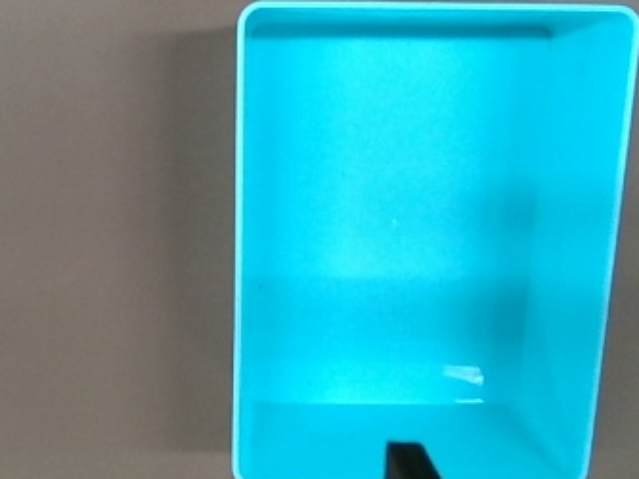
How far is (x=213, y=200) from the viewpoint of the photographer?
1.798ft

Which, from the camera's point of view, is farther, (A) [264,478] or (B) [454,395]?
(B) [454,395]

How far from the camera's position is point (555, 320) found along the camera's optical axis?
557 millimetres

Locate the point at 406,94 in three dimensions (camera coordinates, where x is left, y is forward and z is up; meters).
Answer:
(-0.062, 0.543, 0.105)

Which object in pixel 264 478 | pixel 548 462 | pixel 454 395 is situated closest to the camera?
pixel 264 478

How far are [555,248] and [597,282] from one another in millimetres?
54

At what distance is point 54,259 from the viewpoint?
547 millimetres

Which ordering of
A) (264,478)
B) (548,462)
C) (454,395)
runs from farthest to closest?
1. (454,395)
2. (548,462)
3. (264,478)

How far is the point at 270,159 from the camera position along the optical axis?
1.786 feet

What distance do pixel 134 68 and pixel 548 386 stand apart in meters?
0.377

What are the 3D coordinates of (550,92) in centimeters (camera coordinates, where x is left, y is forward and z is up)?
(-16.5, 55.4, 10.7)

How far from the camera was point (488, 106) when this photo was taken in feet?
1.812

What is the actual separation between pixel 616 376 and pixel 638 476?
0.091 m

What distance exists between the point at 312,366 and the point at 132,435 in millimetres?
156

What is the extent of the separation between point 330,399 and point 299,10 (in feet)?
1.033

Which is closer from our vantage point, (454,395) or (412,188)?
(412,188)

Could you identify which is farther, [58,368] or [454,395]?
[454,395]

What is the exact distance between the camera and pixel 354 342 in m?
0.592

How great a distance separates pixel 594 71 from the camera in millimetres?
498

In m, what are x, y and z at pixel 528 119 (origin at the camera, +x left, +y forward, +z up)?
(-0.151, 0.558, 0.088)

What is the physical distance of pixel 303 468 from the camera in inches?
20.58

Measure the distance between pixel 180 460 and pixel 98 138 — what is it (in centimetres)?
26.9

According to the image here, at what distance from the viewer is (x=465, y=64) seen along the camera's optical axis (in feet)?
1.779
